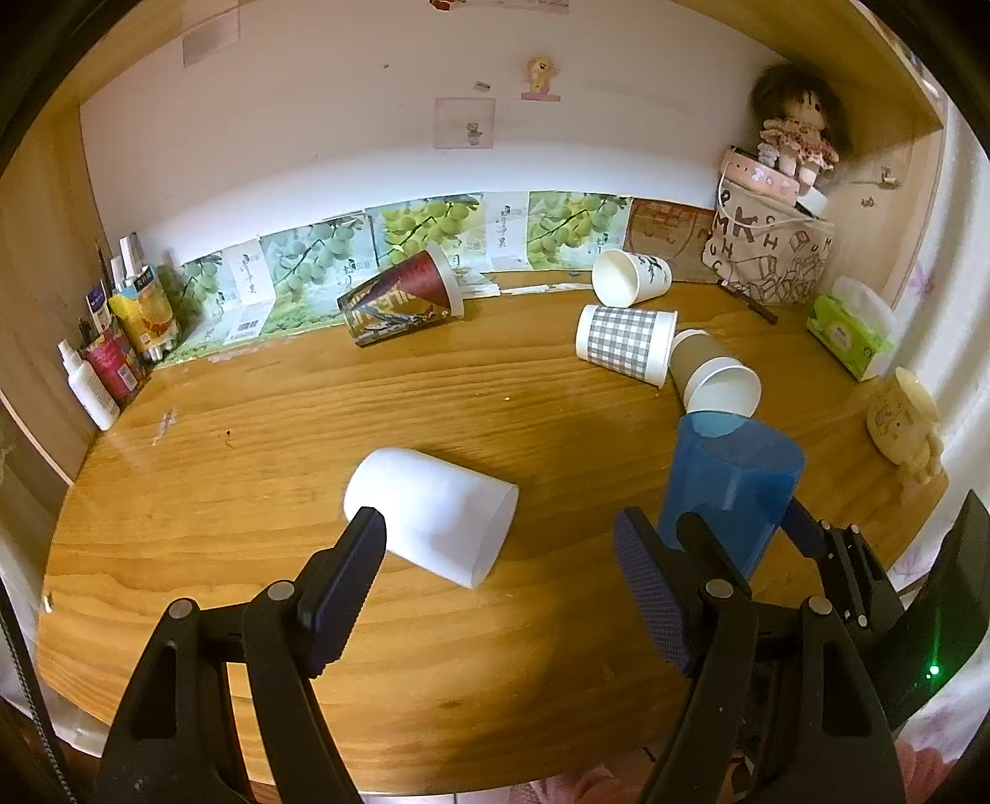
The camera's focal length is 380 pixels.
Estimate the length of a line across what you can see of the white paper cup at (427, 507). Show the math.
Actual size: about 5.9 cm
Endpoints: (407, 560), (446, 462)
Apparent size = sqrt((446 - 407)^2 + (560 - 462)^2) = 105 px
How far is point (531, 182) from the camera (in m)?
0.427
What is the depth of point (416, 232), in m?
0.451
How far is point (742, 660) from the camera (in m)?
0.050
